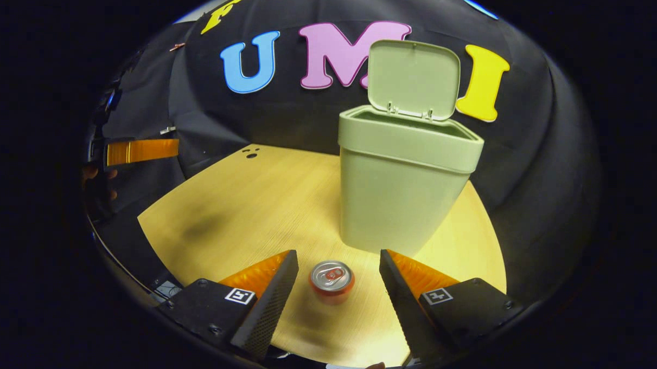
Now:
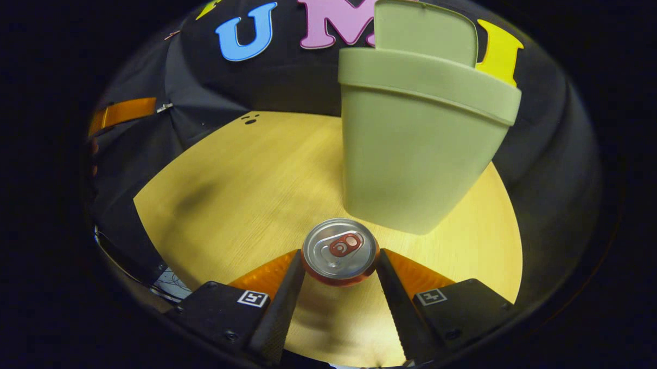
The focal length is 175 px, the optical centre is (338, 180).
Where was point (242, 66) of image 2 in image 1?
[245, 99]
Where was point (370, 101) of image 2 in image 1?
[362, 163]
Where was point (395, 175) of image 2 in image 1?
[382, 215]
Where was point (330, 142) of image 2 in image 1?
[327, 180]
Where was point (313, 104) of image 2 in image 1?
[311, 142]
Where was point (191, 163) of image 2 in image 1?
[196, 192]
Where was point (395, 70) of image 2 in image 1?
[382, 140]
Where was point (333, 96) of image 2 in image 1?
[330, 136]
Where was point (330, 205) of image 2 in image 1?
[329, 237]
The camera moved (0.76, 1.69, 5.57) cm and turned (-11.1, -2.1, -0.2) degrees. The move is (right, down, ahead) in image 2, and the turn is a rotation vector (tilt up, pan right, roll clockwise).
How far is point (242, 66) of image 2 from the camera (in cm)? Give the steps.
Match in image 1: (245, 99)
Lens distortion: too large to triangulate
Depth by eye: about 46.6 cm
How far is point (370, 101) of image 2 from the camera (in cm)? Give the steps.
Match in image 1: (362, 163)
Lens distortion: too large to triangulate
Depth by eye: about 13.6 cm
